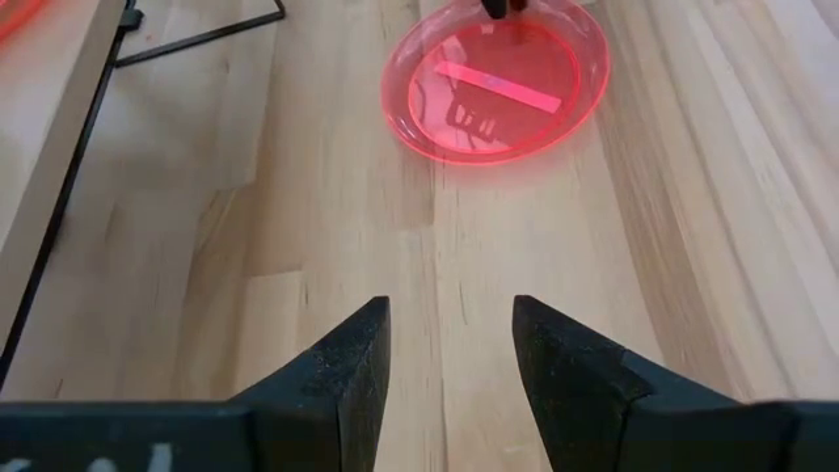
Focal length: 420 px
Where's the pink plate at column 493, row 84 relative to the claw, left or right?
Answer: Going by the photo, right.
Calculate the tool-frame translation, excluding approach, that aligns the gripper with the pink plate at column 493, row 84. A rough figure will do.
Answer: The gripper should go 5 centimeters to the right and 5 centimeters up.
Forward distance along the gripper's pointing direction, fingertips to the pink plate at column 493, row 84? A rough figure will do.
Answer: Around 23 centimeters to go.
